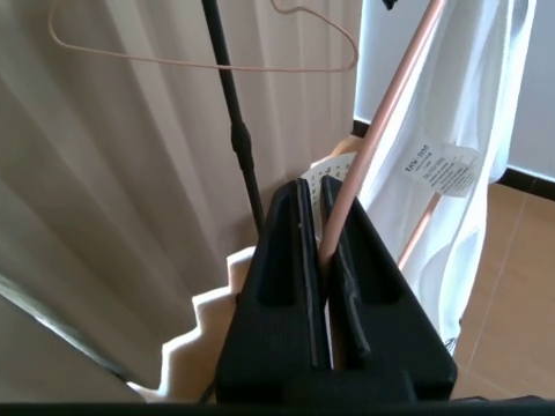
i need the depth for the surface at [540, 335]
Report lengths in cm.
Approx. 109.5 cm.

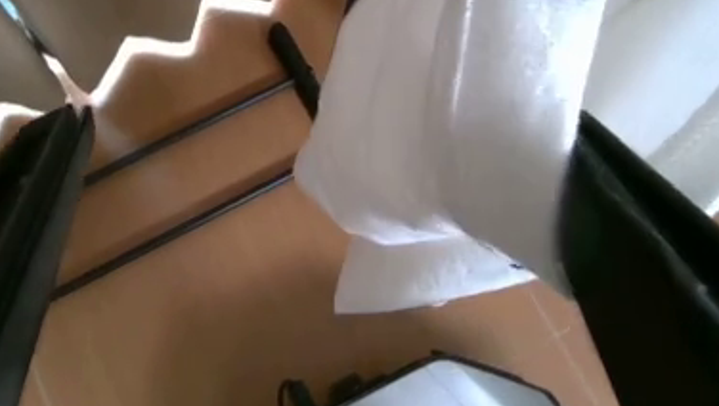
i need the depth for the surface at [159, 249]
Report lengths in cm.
Approx. 106.9 cm.

